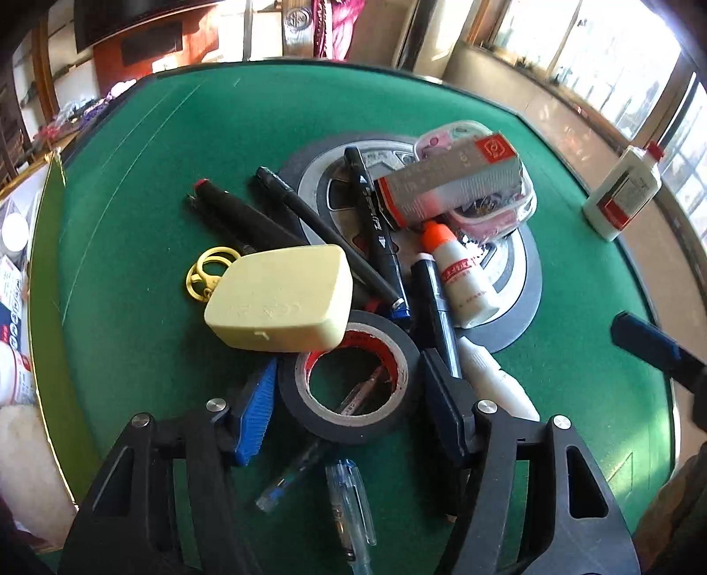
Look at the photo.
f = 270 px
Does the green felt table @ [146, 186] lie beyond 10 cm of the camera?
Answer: yes
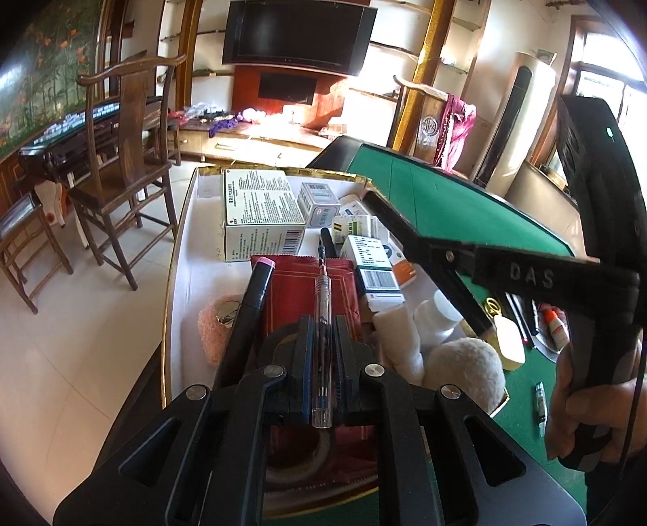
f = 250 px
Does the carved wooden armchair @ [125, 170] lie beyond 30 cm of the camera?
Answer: yes
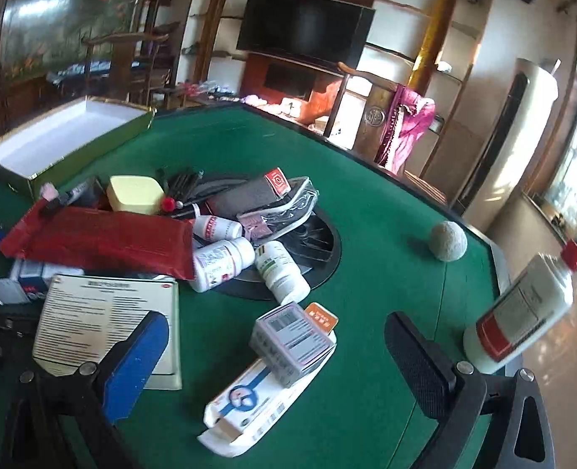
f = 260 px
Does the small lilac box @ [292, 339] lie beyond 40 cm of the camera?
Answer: no
